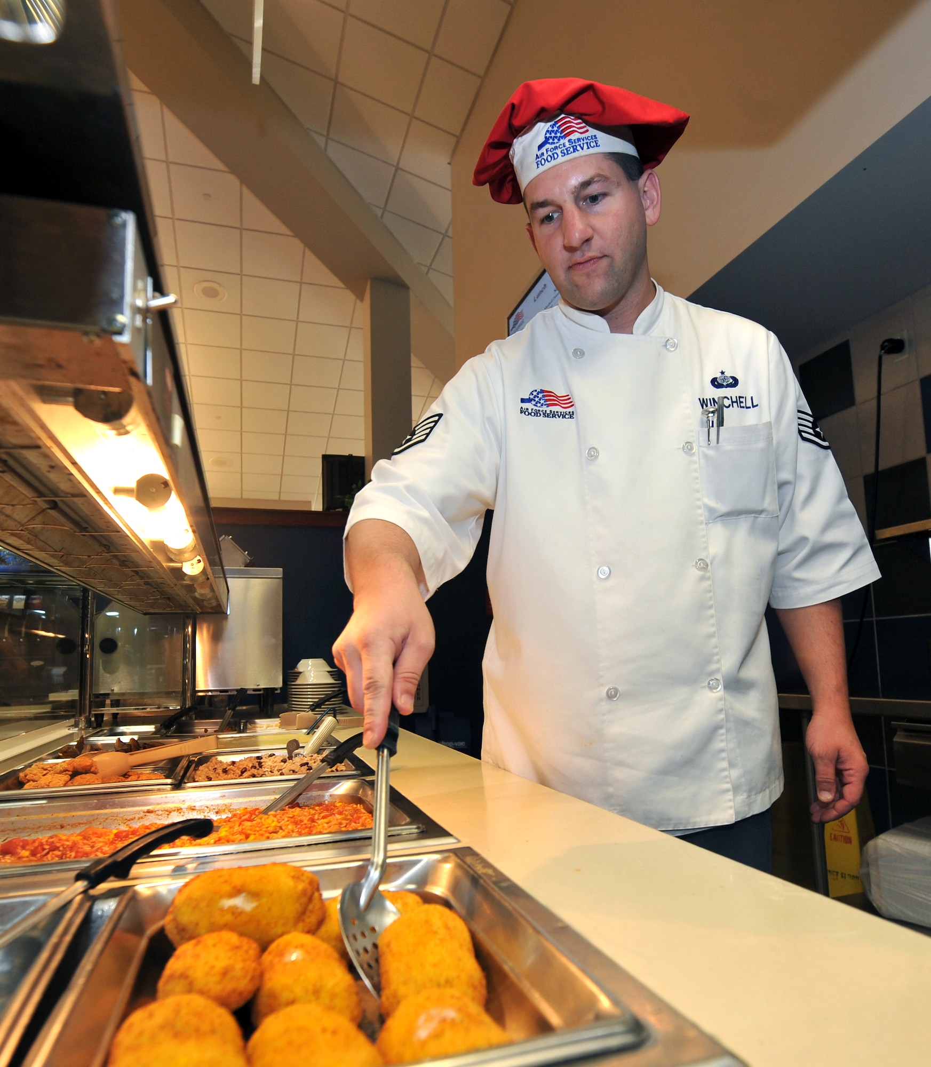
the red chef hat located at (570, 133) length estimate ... 0.3 metres
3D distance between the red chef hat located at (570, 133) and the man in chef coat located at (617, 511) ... 0.5 metres
